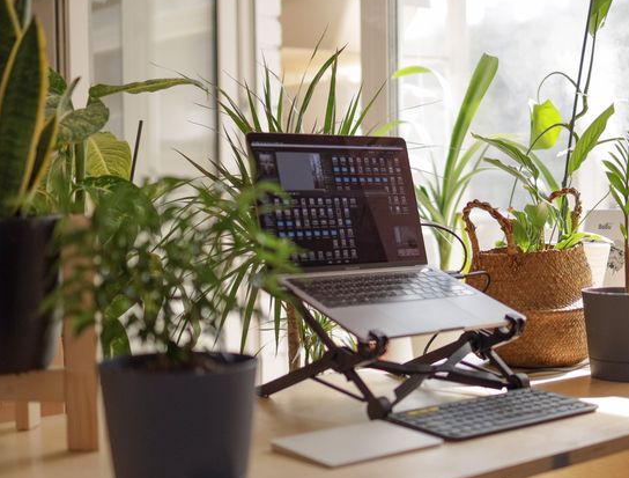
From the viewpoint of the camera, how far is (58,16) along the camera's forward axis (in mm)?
3316

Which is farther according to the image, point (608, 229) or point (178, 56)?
point (178, 56)

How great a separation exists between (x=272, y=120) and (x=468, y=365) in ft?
2.34

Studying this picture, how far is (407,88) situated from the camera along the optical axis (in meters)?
3.09

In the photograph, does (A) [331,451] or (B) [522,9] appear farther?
(B) [522,9]

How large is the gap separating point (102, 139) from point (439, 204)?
95cm

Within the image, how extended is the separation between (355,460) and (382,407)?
212 millimetres

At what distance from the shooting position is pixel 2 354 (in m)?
1.19

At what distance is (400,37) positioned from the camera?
3.07 meters

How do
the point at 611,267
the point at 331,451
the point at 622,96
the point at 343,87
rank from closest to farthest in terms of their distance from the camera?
the point at 331,451 < the point at 611,267 < the point at 622,96 < the point at 343,87

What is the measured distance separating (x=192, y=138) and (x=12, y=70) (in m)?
2.46

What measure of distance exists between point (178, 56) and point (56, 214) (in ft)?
7.98

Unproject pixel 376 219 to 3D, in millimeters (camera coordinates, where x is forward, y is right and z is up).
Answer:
(1731, 108, 34)

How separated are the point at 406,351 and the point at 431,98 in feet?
2.56

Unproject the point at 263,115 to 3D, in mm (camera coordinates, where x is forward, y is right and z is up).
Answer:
(3695, -190, 458)

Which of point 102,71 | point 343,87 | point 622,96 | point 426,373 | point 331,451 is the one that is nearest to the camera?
point 331,451

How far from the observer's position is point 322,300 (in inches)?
58.9

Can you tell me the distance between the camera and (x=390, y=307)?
5.05 ft

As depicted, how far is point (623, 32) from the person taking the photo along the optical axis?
2480 mm

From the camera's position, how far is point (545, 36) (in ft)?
8.87

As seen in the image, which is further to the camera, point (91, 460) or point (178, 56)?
point (178, 56)

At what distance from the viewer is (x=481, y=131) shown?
2.89 meters

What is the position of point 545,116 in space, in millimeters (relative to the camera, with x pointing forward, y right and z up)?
(2104, 489, 260)
